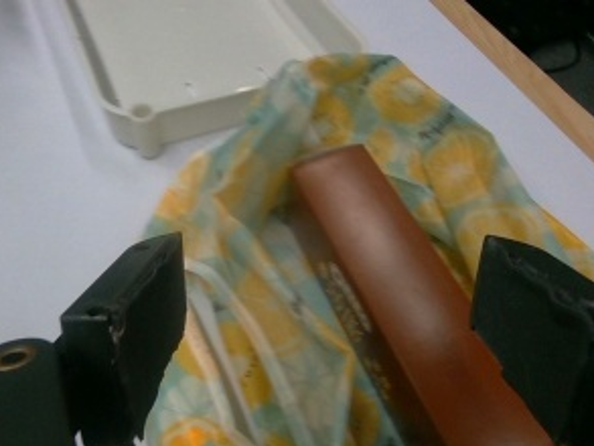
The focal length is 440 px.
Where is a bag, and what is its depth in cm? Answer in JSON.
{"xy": [252, 294], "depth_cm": 23.5}
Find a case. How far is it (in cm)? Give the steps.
Location: (394, 305)
Endpoints: (361, 362), (464, 294)
Size in the image = sqrt((464 - 361)^2 + (362 - 294)^2) = 123 px
Real size: about 6.4 cm
Depth = focal length * real size / size in the image = 440 * 6.4 / 123 = 22.9 cm
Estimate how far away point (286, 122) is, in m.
0.231
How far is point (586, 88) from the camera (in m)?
1.512
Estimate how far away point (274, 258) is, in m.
0.276
